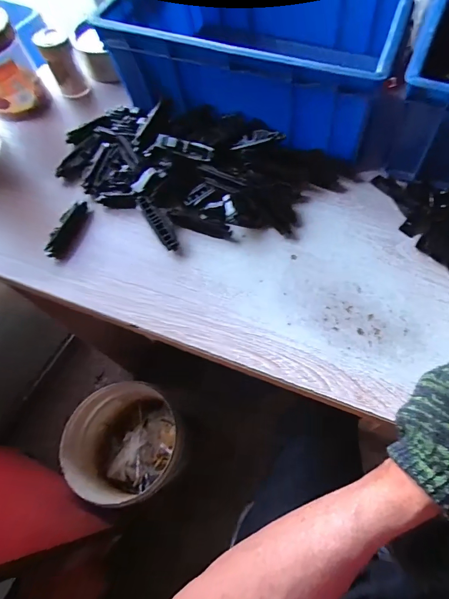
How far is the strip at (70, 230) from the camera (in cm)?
42.3
